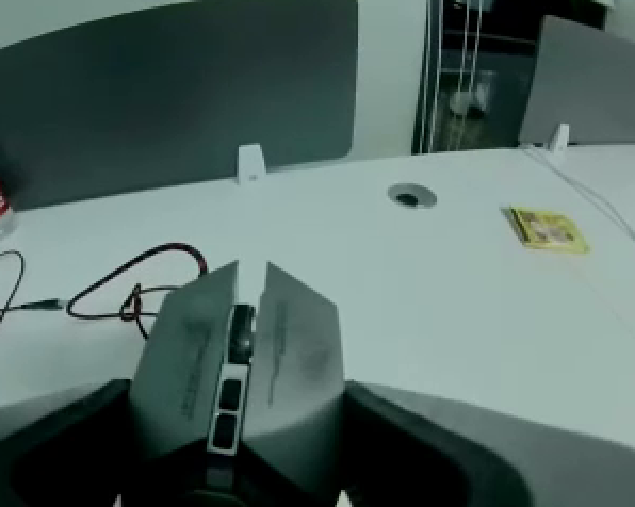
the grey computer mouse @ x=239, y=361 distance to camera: 10 cm
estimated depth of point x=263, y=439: 8 cm
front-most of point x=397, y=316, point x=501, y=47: point x=397, y=316
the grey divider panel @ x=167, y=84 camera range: 33 cm
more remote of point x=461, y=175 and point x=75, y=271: point x=461, y=175
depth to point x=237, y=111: 39 cm
